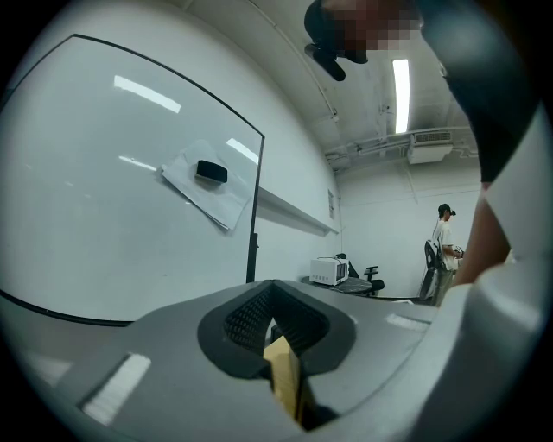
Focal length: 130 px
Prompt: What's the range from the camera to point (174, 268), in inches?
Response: 12.4 in from the camera.

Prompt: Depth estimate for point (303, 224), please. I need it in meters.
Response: Looks like 1.753 m.

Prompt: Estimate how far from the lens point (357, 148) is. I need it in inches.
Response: Estimated at 82.9 in.

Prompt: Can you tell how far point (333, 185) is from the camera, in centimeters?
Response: I'd estimate 284.3 cm.

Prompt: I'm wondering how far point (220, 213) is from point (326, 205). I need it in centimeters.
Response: About 203.1 cm apart.

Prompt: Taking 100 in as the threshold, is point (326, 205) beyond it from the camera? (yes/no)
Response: no

